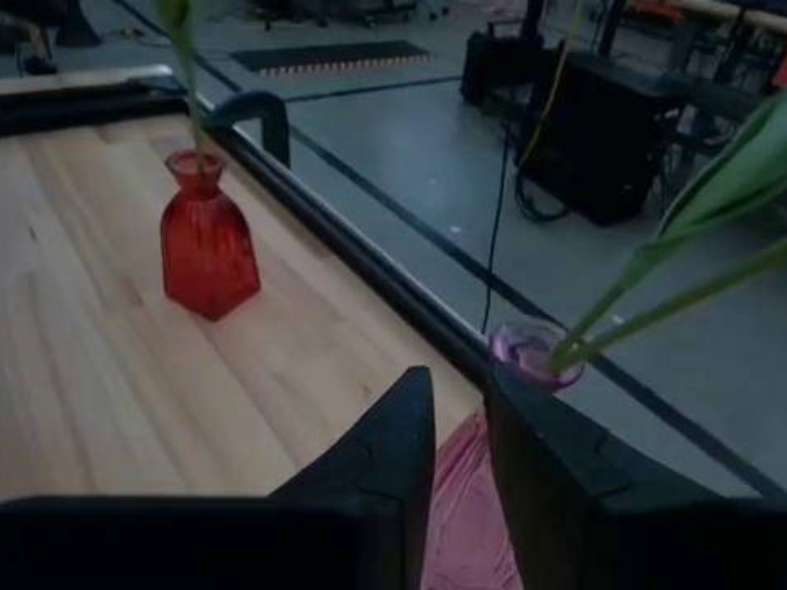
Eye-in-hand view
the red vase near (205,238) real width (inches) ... 2.2
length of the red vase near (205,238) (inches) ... 4.3
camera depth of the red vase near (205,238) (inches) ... 14.0
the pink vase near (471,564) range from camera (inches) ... 10.5
